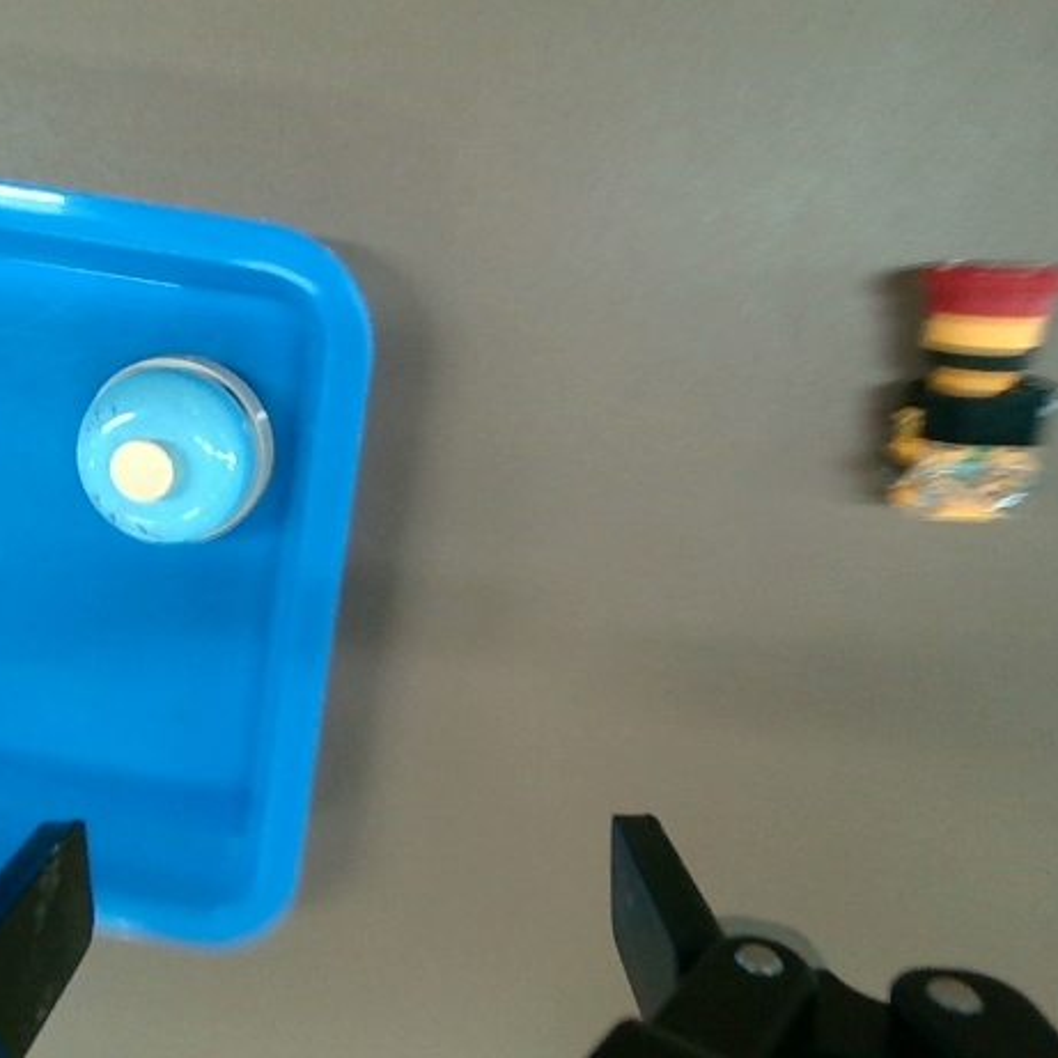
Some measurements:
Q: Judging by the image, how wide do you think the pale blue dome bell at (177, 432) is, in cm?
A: 6.1 centimeters or so.
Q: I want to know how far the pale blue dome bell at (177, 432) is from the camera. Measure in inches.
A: The depth is 10.9 inches.
